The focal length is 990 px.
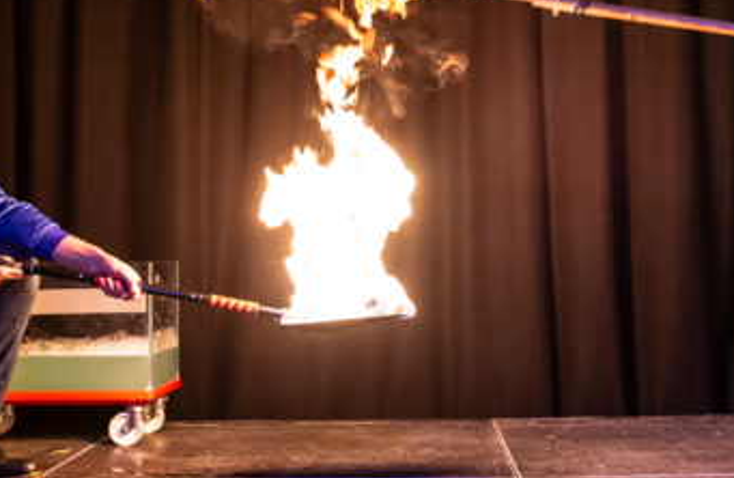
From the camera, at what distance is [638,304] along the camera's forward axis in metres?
4.41

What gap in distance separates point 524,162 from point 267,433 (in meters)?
1.61

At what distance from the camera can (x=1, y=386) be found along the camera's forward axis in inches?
132

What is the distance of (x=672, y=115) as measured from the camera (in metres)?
4.38

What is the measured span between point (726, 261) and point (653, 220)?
386 mm

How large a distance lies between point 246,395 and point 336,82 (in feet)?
4.77

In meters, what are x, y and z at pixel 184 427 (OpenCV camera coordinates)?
(-0.74, 0.77, 4.28)

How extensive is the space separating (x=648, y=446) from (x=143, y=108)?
8.87 feet

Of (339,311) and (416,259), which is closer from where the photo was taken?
(339,311)

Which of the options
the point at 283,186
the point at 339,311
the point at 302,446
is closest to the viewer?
the point at 339,311

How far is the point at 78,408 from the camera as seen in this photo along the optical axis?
4.65m

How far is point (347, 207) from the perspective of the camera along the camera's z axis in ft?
12.3

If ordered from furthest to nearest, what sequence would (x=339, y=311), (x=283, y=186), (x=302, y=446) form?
(x=283, y=186) → (x=302, y=446) → (x=339, y=311)

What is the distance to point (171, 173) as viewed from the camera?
4.64m

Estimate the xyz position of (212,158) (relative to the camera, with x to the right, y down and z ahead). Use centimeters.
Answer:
(-69, -37, 465)

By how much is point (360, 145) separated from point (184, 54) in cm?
110

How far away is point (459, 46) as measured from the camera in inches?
177

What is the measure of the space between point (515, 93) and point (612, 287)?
3.23 feet

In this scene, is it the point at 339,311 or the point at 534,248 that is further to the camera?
the point at 534,248

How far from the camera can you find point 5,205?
3540 millimetres

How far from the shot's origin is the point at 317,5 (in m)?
4.53

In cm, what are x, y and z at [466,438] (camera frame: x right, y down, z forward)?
(39, 77, 386)

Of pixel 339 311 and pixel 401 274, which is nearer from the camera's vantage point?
pixel 339 311
